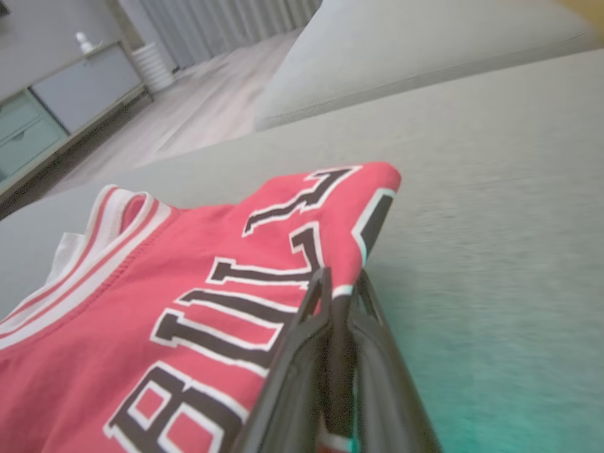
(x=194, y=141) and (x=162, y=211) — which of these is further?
(x=194, y=141)

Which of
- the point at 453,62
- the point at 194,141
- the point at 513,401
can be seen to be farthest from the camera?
the point at 194,141

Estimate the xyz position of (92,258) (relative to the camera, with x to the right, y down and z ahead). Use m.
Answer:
(-0.118, 0.018, 0.185)

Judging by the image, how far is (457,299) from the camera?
123 mm

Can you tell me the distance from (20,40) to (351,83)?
113.20 inches

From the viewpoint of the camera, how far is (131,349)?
120mm

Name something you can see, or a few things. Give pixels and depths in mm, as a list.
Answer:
- red fabric (185,296): 132 mm
- cabinet (15,126): 1876 mm

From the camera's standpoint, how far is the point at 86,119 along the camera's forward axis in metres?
2.265

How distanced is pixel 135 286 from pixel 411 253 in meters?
0.134

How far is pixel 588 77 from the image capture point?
0.714 ft

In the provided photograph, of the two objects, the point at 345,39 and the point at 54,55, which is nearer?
the point at 345,39

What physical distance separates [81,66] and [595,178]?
2887 millimetres

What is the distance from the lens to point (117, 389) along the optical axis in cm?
11.4

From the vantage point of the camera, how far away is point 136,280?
0.521 feet

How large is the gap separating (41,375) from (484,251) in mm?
196

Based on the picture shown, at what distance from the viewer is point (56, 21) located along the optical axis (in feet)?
8.398

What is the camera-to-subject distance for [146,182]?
366 millimetres

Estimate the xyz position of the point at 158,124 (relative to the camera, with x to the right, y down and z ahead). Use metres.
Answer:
(-0.951, -0.678, 2.235)
